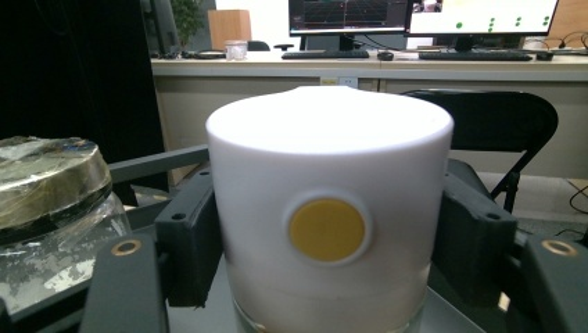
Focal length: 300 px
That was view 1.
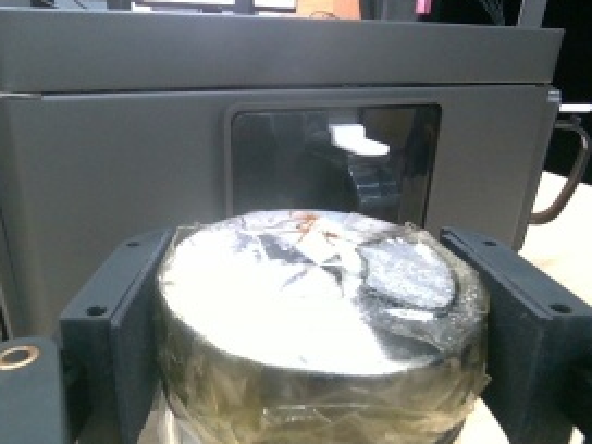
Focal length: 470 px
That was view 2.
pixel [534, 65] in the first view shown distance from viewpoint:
114.5 centimeters
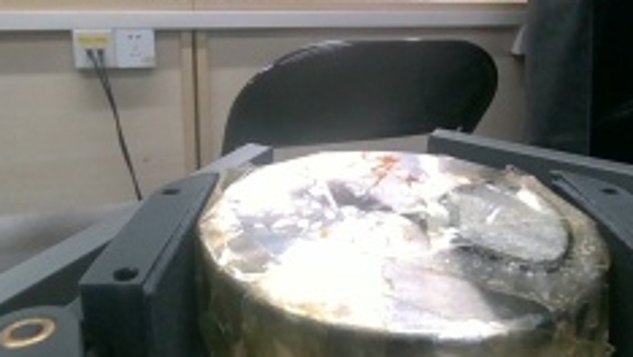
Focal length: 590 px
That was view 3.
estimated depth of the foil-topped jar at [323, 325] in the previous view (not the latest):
7.2 centimeters
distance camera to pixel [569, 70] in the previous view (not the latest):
133.2 centimeters
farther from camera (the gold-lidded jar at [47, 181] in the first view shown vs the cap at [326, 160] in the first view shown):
the gold-lidded jar
